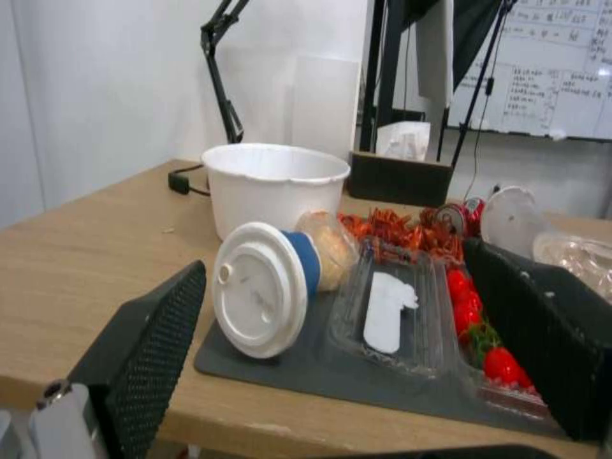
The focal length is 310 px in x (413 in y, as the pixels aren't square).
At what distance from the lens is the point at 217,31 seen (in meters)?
0.66

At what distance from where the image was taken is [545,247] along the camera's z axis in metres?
0.35

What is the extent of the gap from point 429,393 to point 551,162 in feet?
10.61

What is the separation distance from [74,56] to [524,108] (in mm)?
2768

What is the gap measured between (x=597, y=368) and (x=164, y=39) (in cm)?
90.7

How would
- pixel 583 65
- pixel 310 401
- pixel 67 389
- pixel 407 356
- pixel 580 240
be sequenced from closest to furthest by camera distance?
1. pixel 67 389
2. pixel 310 401
3. pixel 407 356
4. pixel 580 240
5. pixel 583 65

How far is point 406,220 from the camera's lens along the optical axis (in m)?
0.51

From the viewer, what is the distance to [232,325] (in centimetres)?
25.5

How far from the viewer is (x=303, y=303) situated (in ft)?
0.81

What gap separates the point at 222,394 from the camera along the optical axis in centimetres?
23.3

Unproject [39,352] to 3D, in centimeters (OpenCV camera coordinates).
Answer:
(-21.6, 7.0, 24.7)

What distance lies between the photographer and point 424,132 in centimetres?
71.2

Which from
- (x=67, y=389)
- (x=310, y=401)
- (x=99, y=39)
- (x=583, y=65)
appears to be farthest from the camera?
(x=583, y=65)

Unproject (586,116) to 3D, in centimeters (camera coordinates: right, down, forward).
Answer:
(211.9, -68.4, 233.5)

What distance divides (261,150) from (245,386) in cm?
38.0

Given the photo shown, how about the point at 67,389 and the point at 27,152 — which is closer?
the point at 67,389

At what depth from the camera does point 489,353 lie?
0.26m

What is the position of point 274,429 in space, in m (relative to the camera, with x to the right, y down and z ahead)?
(-0.023, 0.100, 0.214)

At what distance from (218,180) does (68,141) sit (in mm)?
744

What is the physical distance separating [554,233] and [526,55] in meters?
2.48

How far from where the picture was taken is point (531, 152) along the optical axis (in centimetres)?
268.9

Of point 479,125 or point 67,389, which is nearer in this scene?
point 67,389

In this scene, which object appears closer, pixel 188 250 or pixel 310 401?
pixel 310 401
